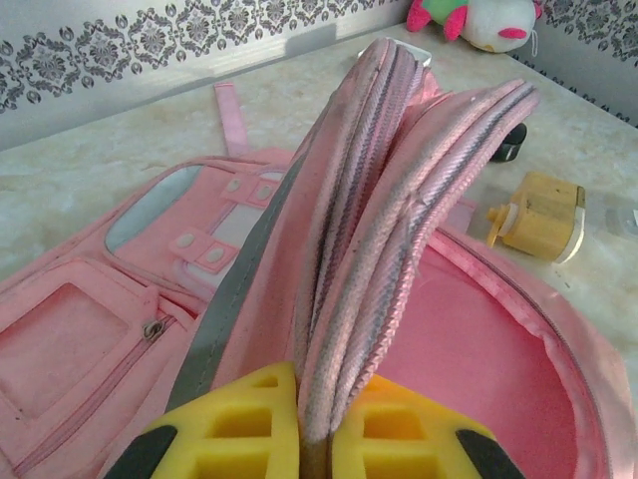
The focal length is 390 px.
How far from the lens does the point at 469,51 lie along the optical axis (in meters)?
0.65

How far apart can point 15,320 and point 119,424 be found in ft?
0.37

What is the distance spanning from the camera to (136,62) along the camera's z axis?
48.2 cm

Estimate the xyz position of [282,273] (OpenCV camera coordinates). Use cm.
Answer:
(-0.8, 0.9, 11.1)

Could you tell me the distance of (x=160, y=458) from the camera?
56 mm

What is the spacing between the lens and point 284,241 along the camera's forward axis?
0.363 ft

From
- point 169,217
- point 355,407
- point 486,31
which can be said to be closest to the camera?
point 355,407

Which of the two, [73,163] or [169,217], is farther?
[73,163]

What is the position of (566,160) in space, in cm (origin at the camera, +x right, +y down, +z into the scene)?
(32.8, -10.7, 50.1)

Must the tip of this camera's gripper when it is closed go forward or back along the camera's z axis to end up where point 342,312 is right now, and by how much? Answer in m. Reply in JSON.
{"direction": "back", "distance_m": 0.025}

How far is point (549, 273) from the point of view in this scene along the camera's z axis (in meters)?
0.39

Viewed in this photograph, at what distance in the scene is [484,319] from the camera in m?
0.24

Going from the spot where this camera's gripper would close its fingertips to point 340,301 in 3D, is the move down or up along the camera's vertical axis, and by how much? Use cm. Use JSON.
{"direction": "up", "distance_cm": 2.4}

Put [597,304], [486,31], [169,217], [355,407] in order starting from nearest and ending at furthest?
[355,407], [169,217], [597,304], [486,31]

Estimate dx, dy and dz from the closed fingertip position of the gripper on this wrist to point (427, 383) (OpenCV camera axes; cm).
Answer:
(6.8, 5.0, 14.0)

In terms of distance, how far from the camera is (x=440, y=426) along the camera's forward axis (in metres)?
0.07

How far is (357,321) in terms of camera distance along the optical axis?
0.07 metres

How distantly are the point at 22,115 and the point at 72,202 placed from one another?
0.14m

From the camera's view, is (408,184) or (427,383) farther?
(427,383)

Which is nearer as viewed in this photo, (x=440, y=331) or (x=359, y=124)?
(x=359, y=124)

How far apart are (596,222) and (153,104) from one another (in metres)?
0.56

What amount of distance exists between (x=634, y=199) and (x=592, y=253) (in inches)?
4.81

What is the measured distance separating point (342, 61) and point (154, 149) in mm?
323

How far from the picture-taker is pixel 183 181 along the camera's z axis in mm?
344

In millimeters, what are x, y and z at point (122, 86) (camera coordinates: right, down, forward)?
(-240, -197, 490)

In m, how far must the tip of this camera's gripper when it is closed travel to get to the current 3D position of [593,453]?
0.17
